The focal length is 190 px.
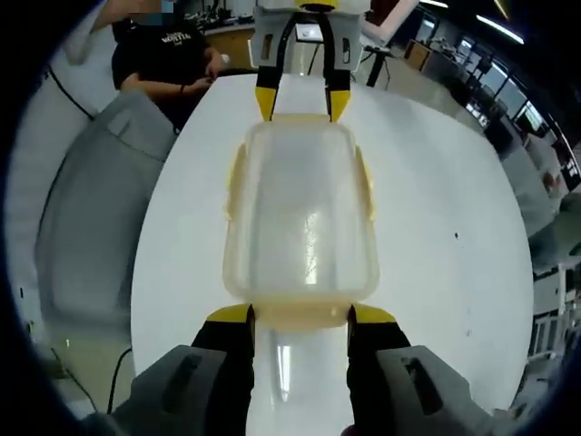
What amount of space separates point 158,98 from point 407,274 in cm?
99.7

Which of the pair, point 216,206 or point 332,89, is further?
point 216,206

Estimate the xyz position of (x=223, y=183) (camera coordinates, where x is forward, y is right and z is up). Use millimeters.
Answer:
(291, -121, 62)

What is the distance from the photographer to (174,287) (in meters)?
0.22

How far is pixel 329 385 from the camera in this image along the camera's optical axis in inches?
7.43

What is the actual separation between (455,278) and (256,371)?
0.37 m

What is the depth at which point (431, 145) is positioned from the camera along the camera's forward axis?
394 millimetres

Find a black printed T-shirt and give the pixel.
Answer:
(163, 50)

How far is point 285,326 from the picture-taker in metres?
0.11

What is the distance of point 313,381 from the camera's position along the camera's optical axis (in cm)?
19.0

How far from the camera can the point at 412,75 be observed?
8.148 ft

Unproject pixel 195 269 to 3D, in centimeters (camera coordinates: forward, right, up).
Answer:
(23.5, -14.3, -6.7)

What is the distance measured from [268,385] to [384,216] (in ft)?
1.01

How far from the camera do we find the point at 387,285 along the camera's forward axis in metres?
0.25

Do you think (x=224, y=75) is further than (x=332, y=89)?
Yes

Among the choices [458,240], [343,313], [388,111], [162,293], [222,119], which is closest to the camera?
[343,313]

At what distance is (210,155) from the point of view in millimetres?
311

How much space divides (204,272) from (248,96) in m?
0.41

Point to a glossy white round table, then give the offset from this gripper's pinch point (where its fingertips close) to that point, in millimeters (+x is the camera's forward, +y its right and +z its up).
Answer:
[454, 300], offset (116, 275, -90)
